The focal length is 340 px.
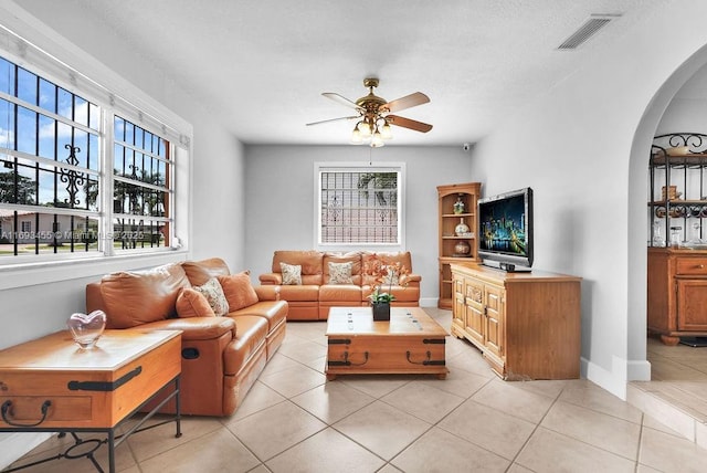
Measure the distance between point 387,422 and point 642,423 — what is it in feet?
5.28

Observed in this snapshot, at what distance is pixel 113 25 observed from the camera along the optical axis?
2.43m

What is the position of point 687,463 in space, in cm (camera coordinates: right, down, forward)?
(173, 118, 174)

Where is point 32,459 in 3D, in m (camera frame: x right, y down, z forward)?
(-1.70, 1.18, 1.78)

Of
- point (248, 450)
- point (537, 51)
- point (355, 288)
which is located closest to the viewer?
point (248, 450)

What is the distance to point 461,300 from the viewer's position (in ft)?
12.4

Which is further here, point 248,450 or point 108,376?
point 248,450

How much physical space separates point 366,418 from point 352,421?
0.31ft

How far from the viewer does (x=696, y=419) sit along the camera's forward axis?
1931mm

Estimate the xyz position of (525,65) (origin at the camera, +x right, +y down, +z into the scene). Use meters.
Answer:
(1.52, -1.51, 2.97)

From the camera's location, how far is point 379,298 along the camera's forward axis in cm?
319

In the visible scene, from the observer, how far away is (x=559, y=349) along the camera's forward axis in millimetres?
2793

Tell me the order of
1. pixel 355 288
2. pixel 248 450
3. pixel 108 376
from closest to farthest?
pixel 108 376
pixel 248 450
pixel 355 288

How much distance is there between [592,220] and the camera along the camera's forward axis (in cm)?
280

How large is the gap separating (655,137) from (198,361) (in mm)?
4722

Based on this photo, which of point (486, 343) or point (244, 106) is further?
point (244, 106)

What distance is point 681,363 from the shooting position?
107 inches

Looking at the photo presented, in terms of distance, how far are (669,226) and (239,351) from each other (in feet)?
14.3

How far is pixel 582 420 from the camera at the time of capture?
216cm

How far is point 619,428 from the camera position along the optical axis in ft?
6.81

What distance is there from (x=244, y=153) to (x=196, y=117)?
187 cm

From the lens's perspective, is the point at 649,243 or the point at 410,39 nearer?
the point at 410,39

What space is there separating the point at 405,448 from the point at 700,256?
10.8 feet
